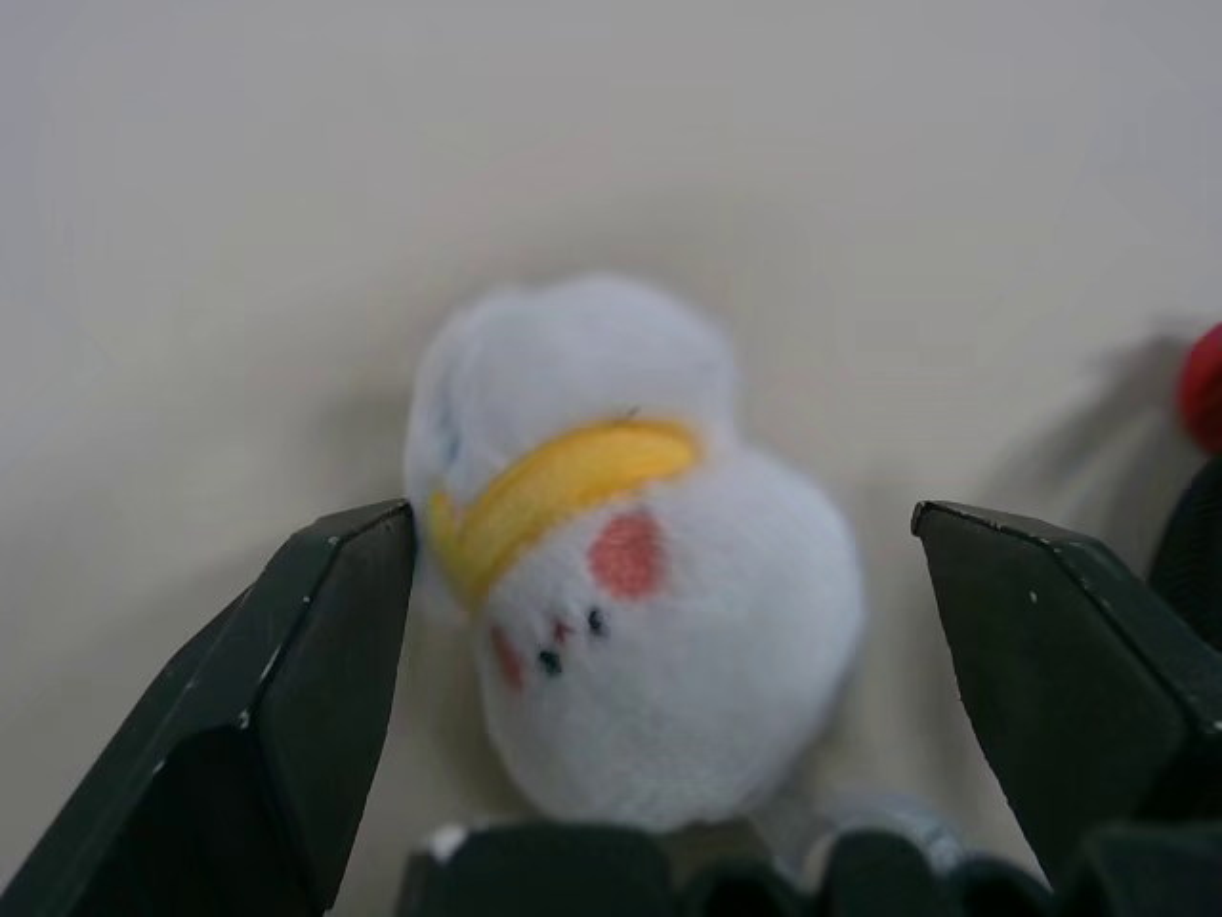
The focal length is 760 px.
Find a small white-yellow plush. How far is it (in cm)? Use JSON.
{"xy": [631, 593], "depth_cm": 8.7}
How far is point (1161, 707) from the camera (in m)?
0.06
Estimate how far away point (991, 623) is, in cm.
8.4
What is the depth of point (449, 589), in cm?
9.6
